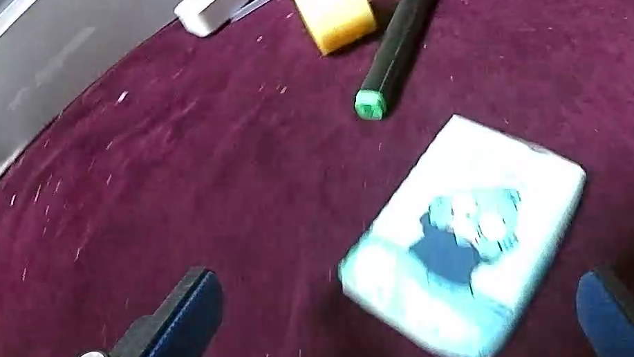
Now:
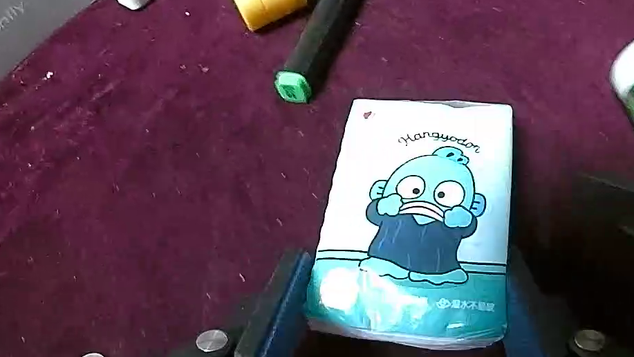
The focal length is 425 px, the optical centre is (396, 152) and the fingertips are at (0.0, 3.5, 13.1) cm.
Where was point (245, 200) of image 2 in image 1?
[331, 207]
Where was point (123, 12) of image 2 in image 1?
[195, 37]
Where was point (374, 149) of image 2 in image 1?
[452, 155]
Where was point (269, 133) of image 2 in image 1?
[350, 146]
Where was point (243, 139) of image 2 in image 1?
[325, 152]
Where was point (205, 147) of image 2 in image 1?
[288, 159]
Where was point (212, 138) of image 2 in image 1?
[294, 151]
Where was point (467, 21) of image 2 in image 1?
[523, 38]
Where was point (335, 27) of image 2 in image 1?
[405, 48]
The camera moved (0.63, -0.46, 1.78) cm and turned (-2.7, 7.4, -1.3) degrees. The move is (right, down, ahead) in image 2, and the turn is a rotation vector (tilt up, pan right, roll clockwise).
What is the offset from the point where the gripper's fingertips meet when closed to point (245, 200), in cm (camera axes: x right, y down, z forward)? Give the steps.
Match in image 1: (331, 207)
Lens distortion: too large to triangulate
Estimated depth ≈ 14.7 cm
Right of the camera ≈ -5.5 cm
Down from the camera ≈ 1.7 cm
Offset = (right, down, depth) - fingertips = (-5.5, 1.7, 14.7) - (0.0, 3.5, 13.1) = (-5.5, -1.8, 1.6) cm
If I closed now, would that point be between the fingertips? no
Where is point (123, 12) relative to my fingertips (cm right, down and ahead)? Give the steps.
Match in image 1: (195, 37)
Lens distortion: too large to triangulate
Estimated depth ≈ 23.9 cm
Right of the camera ≈ -19.0 cm
Down from the camera ≈ -9.7 cm
Offset = (right, down, depth) - fingertips = (-19.0, -9.7, 23.9) - (0.0, 3.5, 13.1) = (-19.0, -13.2, 10.8) cm
If I closed now, would that point be between the fingertips? no
